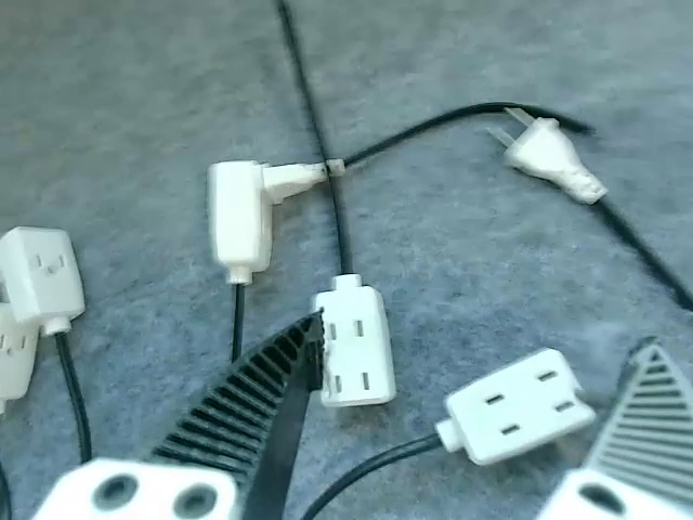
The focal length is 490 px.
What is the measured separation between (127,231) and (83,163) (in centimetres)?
6.7

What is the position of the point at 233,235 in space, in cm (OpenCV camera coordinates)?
(-5.4, -1.4, 24.3)

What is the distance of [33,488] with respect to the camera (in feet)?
0.899

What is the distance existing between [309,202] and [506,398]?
0.141 m

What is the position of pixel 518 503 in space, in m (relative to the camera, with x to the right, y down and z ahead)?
(0.071, 0.096, 0.198)

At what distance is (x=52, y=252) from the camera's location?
28.3cm

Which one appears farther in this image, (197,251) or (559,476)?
(197,251)

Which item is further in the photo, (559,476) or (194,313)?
(194,313)

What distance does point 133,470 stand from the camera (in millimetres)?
77

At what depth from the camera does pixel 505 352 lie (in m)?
0.215

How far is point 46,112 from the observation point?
0.351 m

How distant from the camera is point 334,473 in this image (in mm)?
225

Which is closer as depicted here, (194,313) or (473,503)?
(473,503)

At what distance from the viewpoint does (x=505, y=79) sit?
0.253 metres

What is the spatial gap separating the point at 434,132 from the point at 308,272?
99 millimetres

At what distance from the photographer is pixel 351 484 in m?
0.219

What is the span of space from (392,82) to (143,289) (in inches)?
7.30

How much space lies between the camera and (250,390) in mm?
102

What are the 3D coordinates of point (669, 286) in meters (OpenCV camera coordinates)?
(0.135, 0.009, 0.203)

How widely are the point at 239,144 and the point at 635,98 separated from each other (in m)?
0.208

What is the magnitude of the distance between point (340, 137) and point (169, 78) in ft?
0.443
